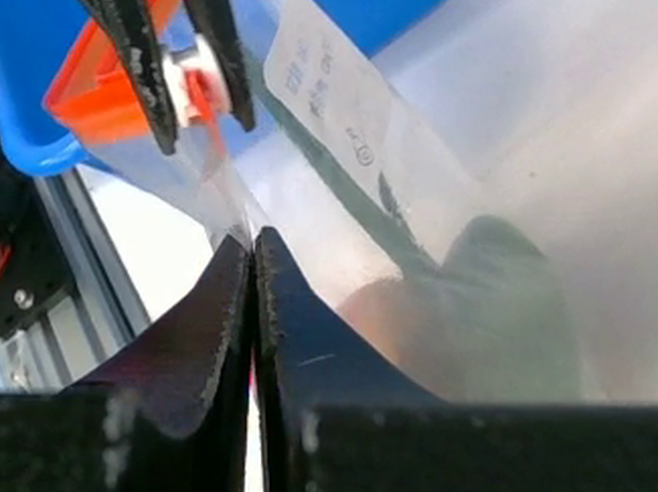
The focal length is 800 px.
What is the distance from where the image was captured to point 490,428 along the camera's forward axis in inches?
1.92

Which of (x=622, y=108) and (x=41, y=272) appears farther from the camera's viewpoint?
(x=41, y=272)

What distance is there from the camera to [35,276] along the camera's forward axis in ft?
1.831

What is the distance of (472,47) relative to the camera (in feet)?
1.616

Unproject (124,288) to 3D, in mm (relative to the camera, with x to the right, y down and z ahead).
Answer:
(-139, 26, 537)

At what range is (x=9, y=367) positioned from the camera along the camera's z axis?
54.5cm

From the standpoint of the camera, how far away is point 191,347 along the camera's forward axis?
99 mm

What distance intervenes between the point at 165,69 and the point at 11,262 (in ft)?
1.555

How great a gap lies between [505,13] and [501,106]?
6.6 cm

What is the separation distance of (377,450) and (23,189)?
0.588 meters

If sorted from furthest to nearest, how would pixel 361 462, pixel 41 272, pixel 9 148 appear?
pixel 41 272
pixel 9 148
pixel 361 462

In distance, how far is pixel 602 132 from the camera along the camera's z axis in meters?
0.440

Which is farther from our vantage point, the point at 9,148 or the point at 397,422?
the point at 9,148

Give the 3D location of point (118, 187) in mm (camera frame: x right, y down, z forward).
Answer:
(-155, -47, 574)

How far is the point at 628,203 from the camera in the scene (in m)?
0.422

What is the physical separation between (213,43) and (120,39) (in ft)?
0.060

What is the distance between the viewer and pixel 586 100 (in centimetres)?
45.0
